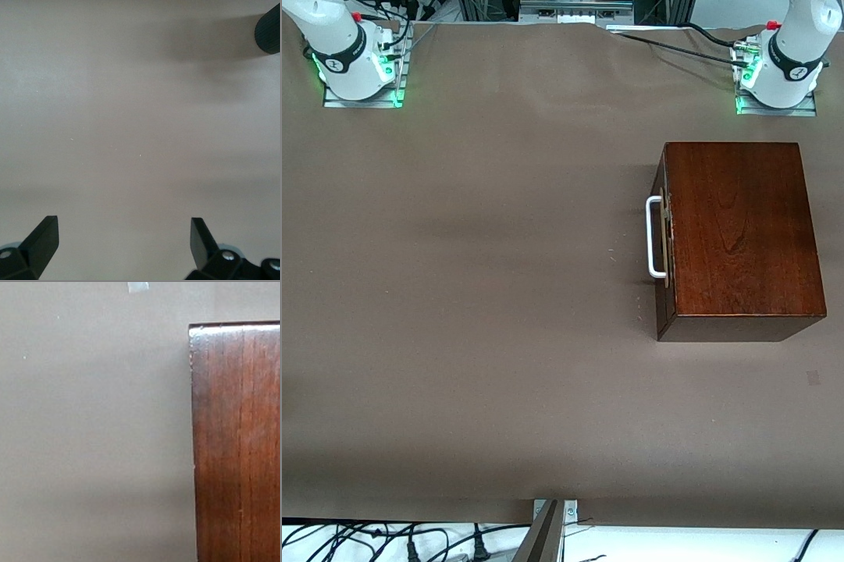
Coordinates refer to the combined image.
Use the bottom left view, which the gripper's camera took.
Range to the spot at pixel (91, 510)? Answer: 60.7 centimetres
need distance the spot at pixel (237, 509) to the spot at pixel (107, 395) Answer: 26.4 centimetres
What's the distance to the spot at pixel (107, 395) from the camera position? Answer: 59.2 centimetres
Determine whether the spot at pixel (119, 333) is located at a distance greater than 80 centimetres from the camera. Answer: No
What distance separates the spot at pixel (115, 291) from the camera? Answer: 57.9 centimetres
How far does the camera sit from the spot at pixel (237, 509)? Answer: 37.9 centimetres
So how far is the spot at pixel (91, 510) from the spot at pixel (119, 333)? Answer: 22.4 centimetres
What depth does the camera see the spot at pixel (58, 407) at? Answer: 59.9 centimetres
